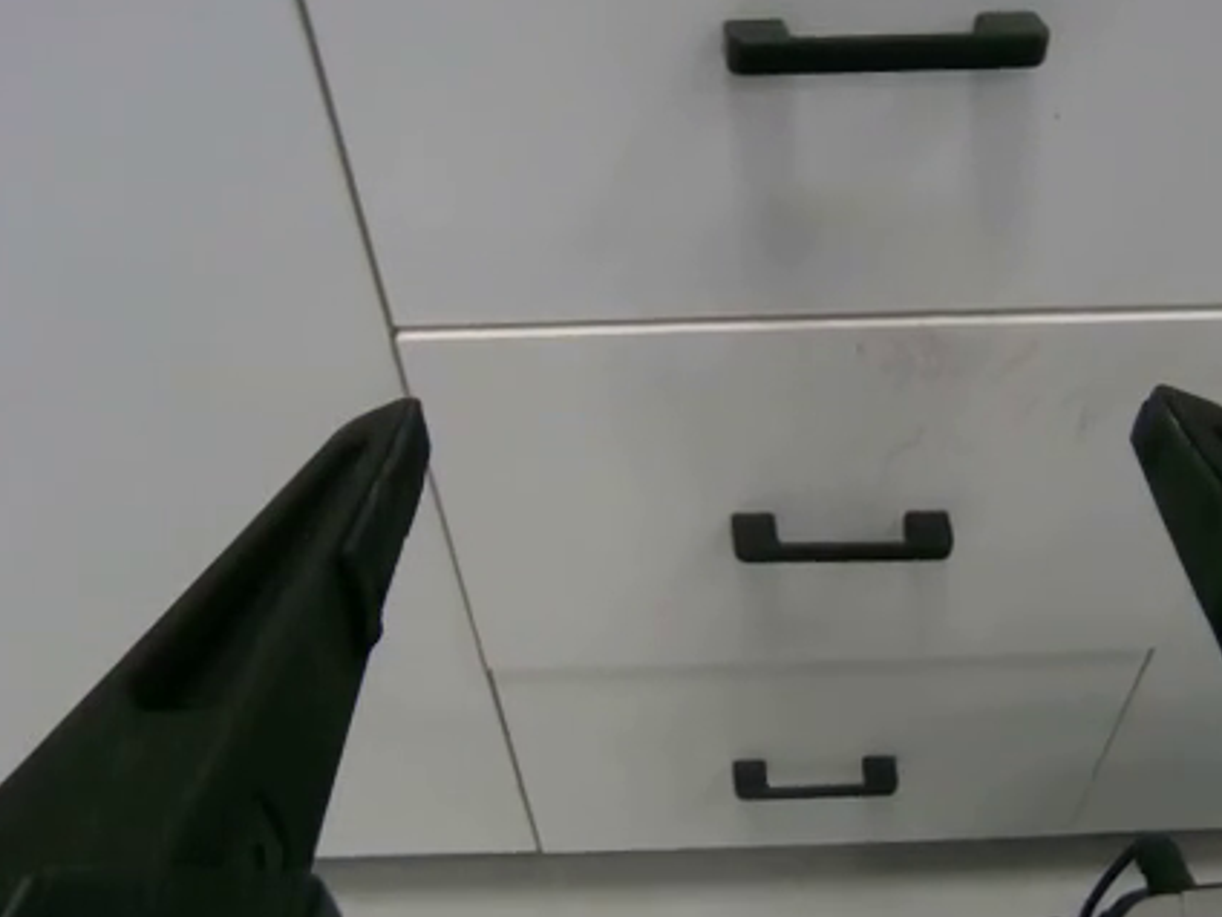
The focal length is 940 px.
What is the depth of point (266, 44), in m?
0.306
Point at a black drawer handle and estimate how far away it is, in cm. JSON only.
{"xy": [1007, 38], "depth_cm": 30.4}
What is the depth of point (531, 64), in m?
0.315
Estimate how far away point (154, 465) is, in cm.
42.8
